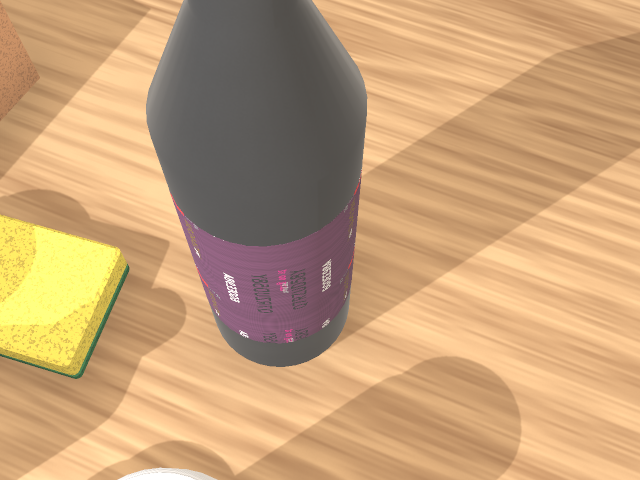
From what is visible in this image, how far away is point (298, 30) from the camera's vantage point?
21.9 centimetres

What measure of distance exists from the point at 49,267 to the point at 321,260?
0.587 feet

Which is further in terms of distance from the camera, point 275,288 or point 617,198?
point 617,198

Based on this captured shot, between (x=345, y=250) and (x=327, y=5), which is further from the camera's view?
(x=327, y=5)

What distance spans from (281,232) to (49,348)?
7.19 inches

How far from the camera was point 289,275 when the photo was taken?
0.307 metres

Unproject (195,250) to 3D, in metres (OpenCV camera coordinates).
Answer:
(-0.051, 0.004, 0.316)

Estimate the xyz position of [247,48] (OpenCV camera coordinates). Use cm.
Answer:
(-2.0, -5.3, 21.4)

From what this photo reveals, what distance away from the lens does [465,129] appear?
482 mm

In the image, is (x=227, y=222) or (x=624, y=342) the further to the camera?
(x=624, y=342)

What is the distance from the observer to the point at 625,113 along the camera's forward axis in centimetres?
48.8

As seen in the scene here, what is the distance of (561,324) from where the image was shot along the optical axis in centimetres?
42.6

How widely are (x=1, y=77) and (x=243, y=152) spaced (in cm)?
29.6

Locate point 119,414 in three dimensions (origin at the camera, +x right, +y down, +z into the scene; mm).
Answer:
(-105, 91, 404)

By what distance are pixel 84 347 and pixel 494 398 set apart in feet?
0.714

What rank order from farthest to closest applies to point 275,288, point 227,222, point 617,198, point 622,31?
point 622,31 > point 617,198 > point 275,288 > point 227,222

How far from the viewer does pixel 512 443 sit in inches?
15.64

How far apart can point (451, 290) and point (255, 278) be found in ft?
0.533

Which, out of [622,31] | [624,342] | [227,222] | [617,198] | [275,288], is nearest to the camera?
[227,222]

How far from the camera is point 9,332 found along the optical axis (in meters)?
0.397

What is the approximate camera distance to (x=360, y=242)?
0.448m

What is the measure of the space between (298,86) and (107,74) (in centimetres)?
31.0

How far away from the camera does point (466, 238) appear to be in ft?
1.473
